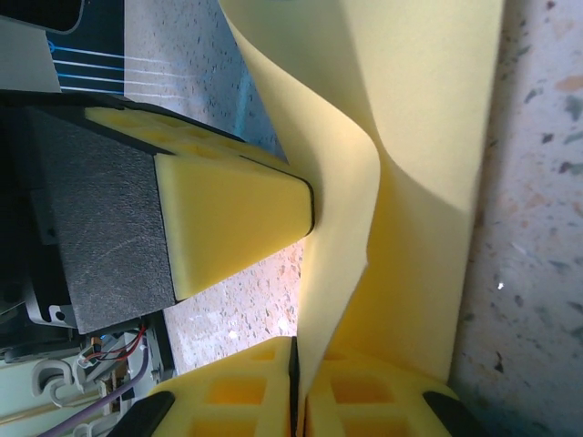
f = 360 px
Measured sideways from the fingers, the position of the paper at (409, 137) is two centimetres right.
According to the wrist camera, the paper at (409, 137) sits relative to the claw's center line at six centimetres up.
